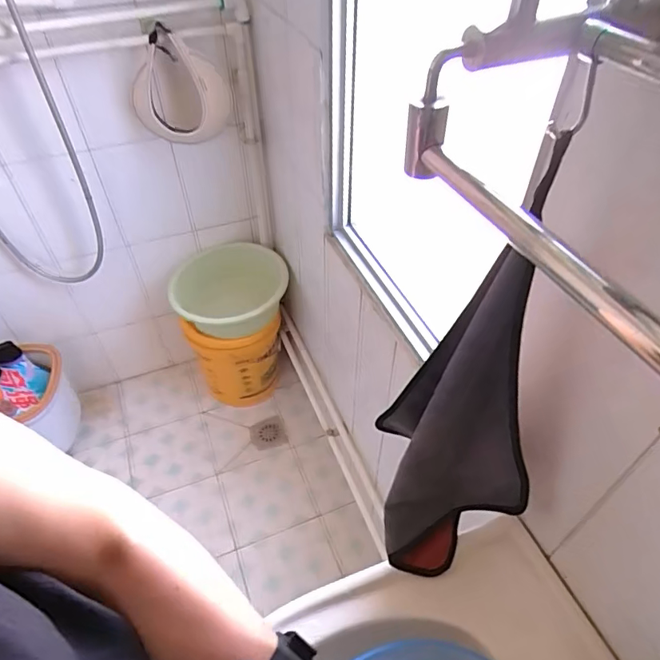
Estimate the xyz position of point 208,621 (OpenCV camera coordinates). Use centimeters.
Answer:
(-8.1, 19.6, 32.4)

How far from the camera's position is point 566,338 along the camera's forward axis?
1.574ft

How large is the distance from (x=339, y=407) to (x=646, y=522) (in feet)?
2.94

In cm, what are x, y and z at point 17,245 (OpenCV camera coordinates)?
(-81.6, -22.0, 126.1)

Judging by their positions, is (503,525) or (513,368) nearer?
(513,368)

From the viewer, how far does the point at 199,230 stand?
4.594ft

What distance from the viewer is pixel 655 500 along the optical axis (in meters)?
0.51

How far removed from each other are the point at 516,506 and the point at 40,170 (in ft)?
3.88

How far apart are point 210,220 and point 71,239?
0.37m

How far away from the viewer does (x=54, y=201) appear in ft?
3.85

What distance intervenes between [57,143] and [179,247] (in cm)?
43.1

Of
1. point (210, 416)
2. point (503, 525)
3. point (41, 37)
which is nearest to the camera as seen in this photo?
point (503, 525)

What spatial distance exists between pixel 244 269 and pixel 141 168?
461 mm

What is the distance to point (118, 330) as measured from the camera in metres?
1.60

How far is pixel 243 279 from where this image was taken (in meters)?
1.60

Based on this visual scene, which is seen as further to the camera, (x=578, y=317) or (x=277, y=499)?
(x=277, y=499)

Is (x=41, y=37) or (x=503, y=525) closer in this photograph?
(x=503, y=525)

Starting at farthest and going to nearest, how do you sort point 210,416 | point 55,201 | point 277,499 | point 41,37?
point 210,416 > point 277,499 > point 55,201 > point 41,37

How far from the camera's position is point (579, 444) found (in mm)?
538

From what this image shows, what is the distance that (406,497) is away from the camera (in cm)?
56.6

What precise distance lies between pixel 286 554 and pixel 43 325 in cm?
98.2

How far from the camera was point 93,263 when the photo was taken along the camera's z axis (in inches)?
52.24

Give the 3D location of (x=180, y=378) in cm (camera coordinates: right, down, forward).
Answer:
(-56.0, 18.2, 181.4)
